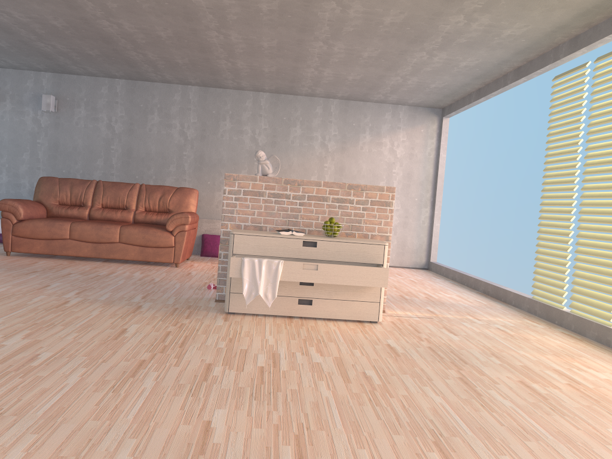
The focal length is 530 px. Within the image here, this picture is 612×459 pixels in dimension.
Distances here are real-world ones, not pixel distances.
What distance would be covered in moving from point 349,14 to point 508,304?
3223 millimetres

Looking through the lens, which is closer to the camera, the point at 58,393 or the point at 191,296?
the point at 58,393

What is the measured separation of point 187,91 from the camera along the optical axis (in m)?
7.81

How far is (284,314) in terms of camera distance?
12.9ft

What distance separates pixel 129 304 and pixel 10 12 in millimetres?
3235

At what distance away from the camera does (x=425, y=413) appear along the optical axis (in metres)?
2.27

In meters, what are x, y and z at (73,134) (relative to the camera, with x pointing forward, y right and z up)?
(7.73, -3.40, 1.38)

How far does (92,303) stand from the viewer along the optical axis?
393cm

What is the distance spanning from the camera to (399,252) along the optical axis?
8.15 meters

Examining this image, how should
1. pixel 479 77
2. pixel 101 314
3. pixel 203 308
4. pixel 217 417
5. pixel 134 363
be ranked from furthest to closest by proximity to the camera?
pixel 479 77
pixel 203 308
pixel 101 314
pixel 134 363
pixel 217 417

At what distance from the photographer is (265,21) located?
15.7 feet

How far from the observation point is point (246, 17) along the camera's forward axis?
4718 millimetres

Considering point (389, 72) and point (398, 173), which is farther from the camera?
point (398, 173)

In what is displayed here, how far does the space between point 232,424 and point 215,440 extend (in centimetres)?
15

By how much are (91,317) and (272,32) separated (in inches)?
123

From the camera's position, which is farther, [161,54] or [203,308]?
[161,54]

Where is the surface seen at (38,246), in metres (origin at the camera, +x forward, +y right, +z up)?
(6.08, -3.07, -0.20)

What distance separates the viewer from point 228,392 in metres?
2.33

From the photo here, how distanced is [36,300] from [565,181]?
14.4 feet

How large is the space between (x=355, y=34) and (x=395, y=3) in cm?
83

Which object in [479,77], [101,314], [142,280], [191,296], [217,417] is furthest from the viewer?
[479,77]

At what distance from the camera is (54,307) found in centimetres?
370

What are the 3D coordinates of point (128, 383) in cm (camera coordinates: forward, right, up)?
(234, -79, -68)
